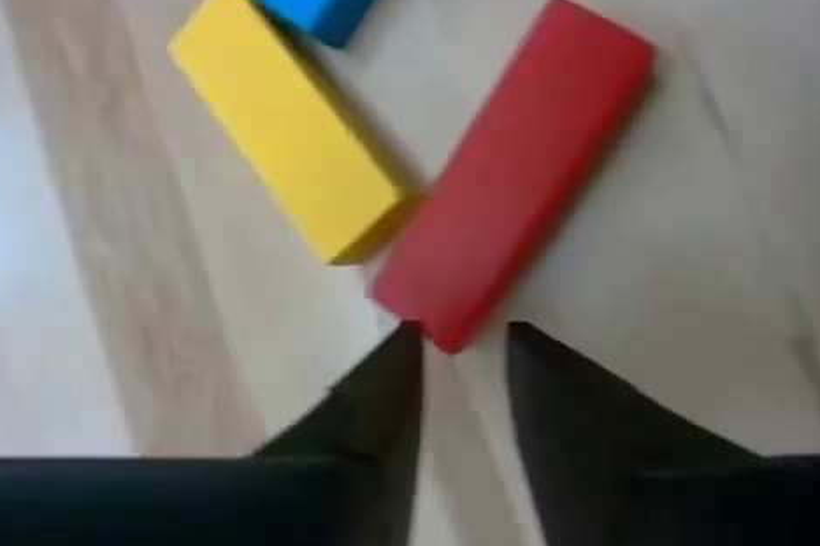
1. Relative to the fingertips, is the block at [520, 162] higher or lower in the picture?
higher
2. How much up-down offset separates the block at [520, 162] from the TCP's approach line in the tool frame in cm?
up 3.3 cm
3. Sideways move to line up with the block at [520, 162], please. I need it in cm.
right 1.2 cm
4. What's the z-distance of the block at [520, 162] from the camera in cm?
11.6 cm
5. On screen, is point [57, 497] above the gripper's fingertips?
no
